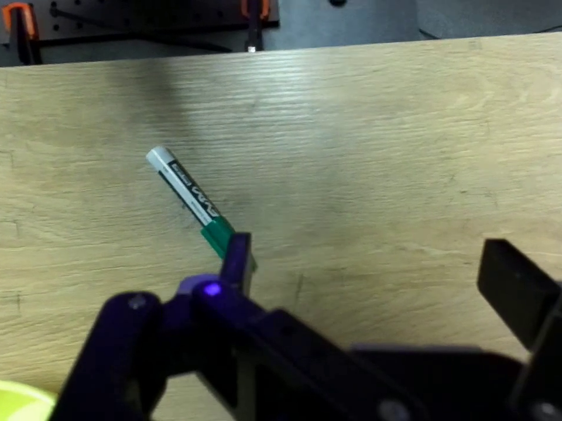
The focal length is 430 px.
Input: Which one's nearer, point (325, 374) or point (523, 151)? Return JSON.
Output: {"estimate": "point (325, 374)"}
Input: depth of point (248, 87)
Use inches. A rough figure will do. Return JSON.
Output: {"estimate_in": 14}
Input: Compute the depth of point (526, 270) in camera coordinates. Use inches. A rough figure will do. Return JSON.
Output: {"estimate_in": 5}
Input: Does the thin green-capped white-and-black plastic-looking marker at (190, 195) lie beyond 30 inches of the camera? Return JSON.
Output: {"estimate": false}
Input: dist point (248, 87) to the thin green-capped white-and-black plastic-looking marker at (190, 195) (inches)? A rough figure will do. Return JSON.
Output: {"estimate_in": 4}
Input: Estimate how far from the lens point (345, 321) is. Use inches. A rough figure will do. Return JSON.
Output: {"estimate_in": 15}
